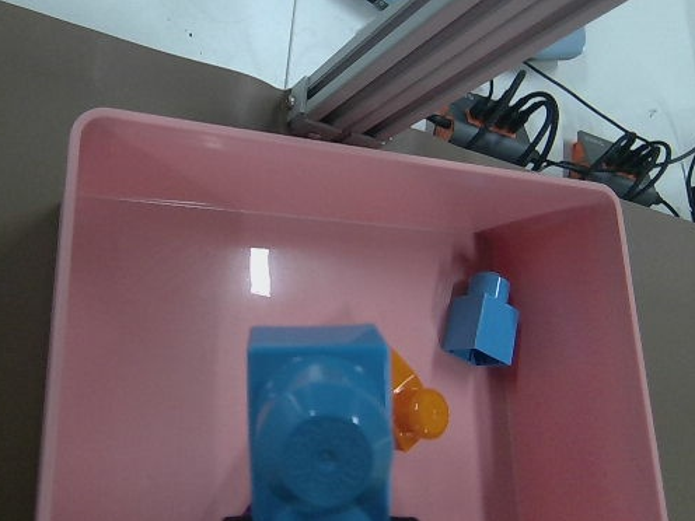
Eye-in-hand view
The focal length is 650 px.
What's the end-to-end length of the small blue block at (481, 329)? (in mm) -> 64
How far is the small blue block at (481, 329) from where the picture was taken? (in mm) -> 417
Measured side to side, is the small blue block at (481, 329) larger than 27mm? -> yes
